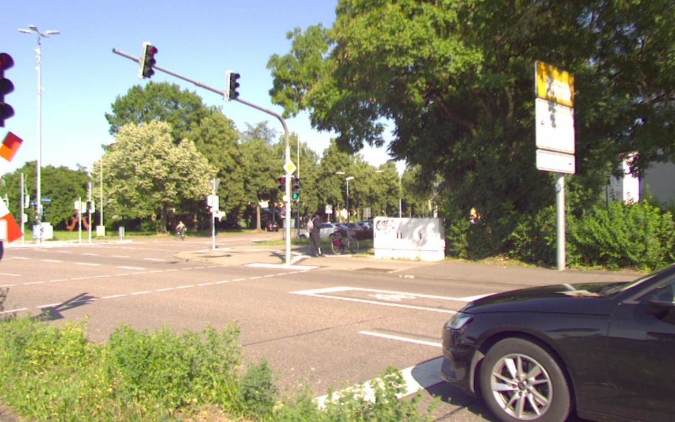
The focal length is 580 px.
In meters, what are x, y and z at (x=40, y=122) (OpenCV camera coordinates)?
(-20.41, -5.92, 39.11)

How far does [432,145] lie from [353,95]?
3272 millimetres

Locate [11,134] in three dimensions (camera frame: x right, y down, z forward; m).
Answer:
(-3.78, -0.86, 6.59)

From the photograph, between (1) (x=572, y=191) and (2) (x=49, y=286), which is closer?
(2) (x=49, y=286)

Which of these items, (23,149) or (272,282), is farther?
(272,282)

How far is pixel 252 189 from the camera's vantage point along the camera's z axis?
75.7 m

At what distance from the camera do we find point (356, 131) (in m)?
23.7

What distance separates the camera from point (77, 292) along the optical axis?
12158mm

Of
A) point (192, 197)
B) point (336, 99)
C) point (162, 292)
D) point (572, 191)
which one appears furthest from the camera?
point (192, 197)

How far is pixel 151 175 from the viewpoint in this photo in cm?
5420

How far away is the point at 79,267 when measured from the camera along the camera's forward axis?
2054cm

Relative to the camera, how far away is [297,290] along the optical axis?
42.9 ft

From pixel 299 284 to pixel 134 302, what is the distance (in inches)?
185

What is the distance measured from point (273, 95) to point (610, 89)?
63.4 feet

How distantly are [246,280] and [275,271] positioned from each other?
4434mm

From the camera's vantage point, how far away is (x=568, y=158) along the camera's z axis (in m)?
16.4

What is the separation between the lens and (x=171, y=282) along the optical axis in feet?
48.2

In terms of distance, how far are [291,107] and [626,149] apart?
18.3 meters

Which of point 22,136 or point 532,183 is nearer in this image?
point 22,136

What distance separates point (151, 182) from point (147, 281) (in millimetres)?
42545

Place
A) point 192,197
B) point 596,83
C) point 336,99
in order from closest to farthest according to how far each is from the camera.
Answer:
point 596,83
point 336,99
point 192,197

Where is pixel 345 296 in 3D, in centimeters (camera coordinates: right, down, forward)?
(15, 167, 1153)

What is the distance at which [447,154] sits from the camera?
23.0 m
